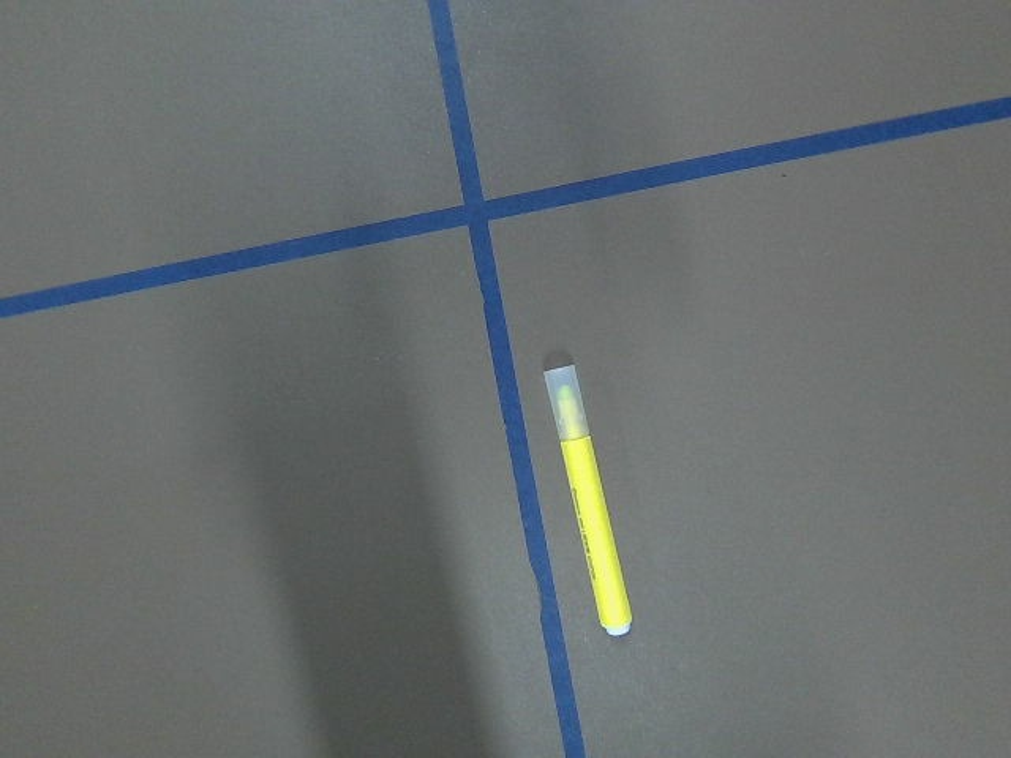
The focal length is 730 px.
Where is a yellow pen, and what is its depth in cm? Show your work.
Position in the image: (563, 382)
Opposite edges: (558, 369), (619, 635)
Span in the image = sqrt((619 - 558)^2 + (635 - 369)^2) = 273 px
Real span: about 13.4 cm
Distance from the camera = focal length * real span / span in the image = 730 * 13.4 / 273 = 35.8 cm
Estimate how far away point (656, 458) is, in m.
0.365
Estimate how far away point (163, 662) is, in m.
0.380
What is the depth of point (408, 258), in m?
0.369
